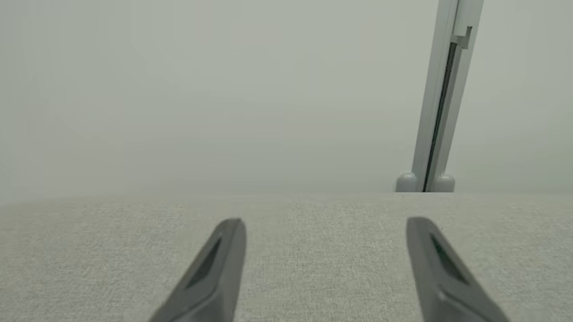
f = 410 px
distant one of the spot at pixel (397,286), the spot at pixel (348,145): The spot at pixel (348,145)
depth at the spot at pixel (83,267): 31.9 cm
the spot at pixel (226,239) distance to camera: 9.4 cm
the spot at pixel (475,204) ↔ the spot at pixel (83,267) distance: 36.0 cm
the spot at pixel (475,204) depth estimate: 39.8 cm
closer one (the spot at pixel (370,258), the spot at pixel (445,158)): The spot at pixel (370,258)
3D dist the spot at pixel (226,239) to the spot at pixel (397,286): 21.8 cm
